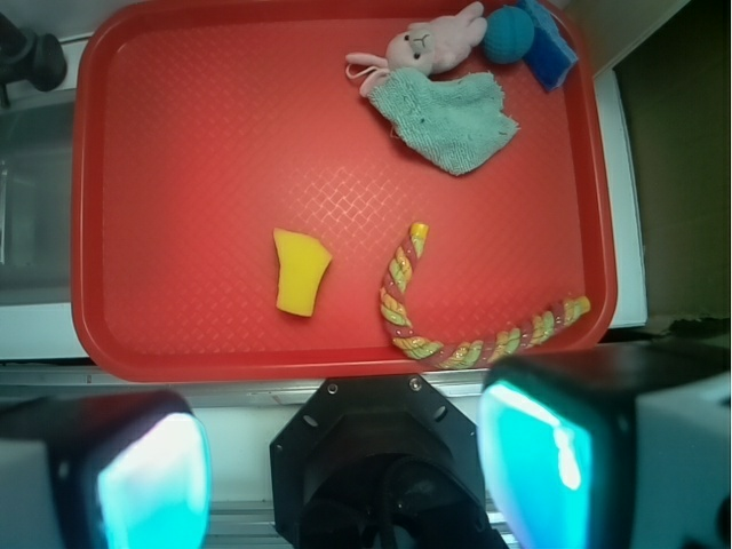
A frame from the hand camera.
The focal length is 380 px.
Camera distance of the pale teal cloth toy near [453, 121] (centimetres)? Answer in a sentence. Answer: The z-distance from the camera to the pale teal cloth toy near [453, 121] is 26.7 centimetres.
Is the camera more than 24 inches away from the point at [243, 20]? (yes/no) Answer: no
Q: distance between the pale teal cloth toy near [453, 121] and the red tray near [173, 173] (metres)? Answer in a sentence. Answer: The distance from the pale teal cloth toy near [453, 121] to the red tray near [173, 173] is 0.214 metres.
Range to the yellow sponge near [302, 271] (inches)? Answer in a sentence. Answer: Measured from the camera, the yellow sponge near [302, 271] is 10.9 inches away.
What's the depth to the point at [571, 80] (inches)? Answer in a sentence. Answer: The z-distance from the camera to the point at [571, 80] is 11.6 inches.
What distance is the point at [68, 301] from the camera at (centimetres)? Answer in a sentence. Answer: The range from the camera to the point at [68, 301] is 28.1 centimetres.
